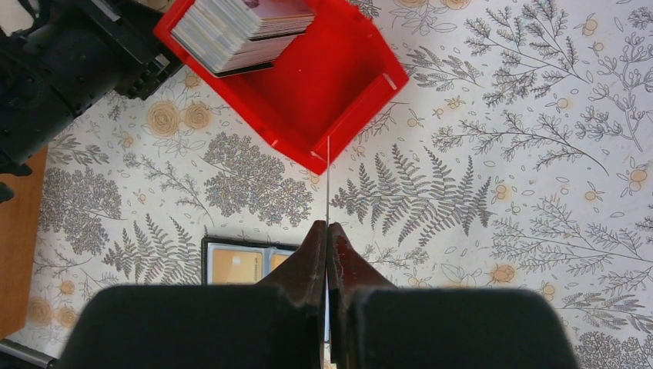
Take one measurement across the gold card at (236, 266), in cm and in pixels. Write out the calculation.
True size ≈ 5.4 cm
Edge pixels: (212, 266), (261, 268)
Size in the image = √((261 − 212)² + (268 − 266)²) = 49 px
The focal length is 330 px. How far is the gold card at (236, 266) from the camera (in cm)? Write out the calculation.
Distance = focal length × true size ÷ size in the image = 330 × 5.4 ÷ 49 = 36.4 cm
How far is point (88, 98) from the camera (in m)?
0.25
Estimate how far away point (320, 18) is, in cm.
31.9
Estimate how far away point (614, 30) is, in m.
0.29
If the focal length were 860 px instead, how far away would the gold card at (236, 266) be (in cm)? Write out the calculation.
Distance = focal length × true size ÷ size in the image = 860 × 5.4 ÷ 49 = 94.8 cm
